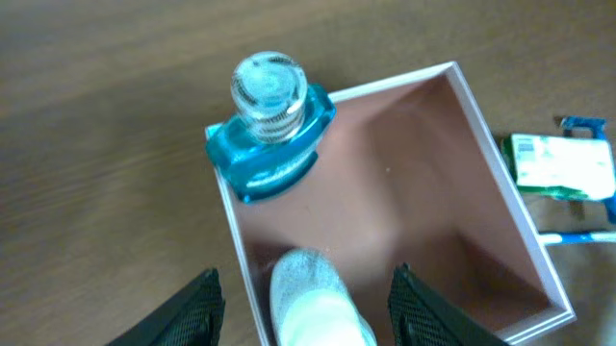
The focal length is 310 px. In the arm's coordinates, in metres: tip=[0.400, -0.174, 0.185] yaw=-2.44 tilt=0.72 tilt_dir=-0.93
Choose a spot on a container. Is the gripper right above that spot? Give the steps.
Container: at (500, 207)
Going straight down, the gripper lands at: (295, 267)
Offset right in the image ≈ 0.154 m
Offset up in the image ≈ 0.047 m
Image right, in the arm's axes = (cos(yaw), sin(yaw)) = (cos(-2.44), sin(-2.44)) = (-0.764, -0.645)
Image up, in the arm's axes = (-sin(yaw), cos(yaw)) = (0.645, -0.764)
Move = offset right · image right + offset up · image up = 0.154 · (-0.764, -0.645) + 0.047 · (0.645, -0.764) = (-0.087, -0.135) m
New position = tip + move = (0.400, -0.174) + (-0.087, -0.135) = (0.313, -0.309) m
Distance to move = √((-0.087)² + (-0.135)²) = 0.161 m
Lined up (within 0.02 m)? 0.161 ≥ 0.02, so no
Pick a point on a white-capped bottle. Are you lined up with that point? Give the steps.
White-capped bottle: at (310, 306)
Going straight down, the gripper lands at: (295, 267)
Offset right in the image ≈ 0.006 m
Offset up in the image ≈ -0.016 m
Image right, in the arm's axes = (cos(yaw), sin(yaw)) = (cos(-2.44), sin(-2.44)) = (-0.764, -0.645)
Image up, in the arm's axes = (-sin(yaw), cos(yaw)) = (0.645, -0.764)
Move = offset right · image right + offset up · image up = 0.006 · (-0.764, -0.645) + (-0.016) · (0.645, -0.764) = (-0.015, 0.008) m
New position = tip + move = (0.400, -0.174) + (-0.015, 0.008) = (0.385, -0.166) m
Distance to move = √((-0.015)² + 0.008²) = 0.017 m
Lined up (within 0.02 m)? 0.017 < 0.02, so yes
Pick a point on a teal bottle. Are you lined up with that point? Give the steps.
Teal bottle: at (272, 127)
Going straight down, the gripper lands at: (295, 267)
Offset right in the image ≈ -0.014 m
Offset up in the image ≈ 0.064 m
Image right, in the arm's axes = (cos(yaw), sin(yaw)) = (cos(-2.44), sin(-2.44)) = (-0.764, -0.645)
Image up, in the arm's axes = (-sin(yaw), cos(yaw)) = (0.645, -0.764)
Move = offset right · image right + offset up · image up = -0.014 · (-0.764, -0.645) + 0.064 · (0.645, -0.764) = (0.052, -0.040) m
New position = tip + move = (0.400, -0.174) + (0.052, -0.040) = (0.452, -0.214) m
Distance to move = √(0.052² + (-0.040)²) = 0.066 m
Lined up (within 0.02 m)? 0.066 ≥ 0.02, so no
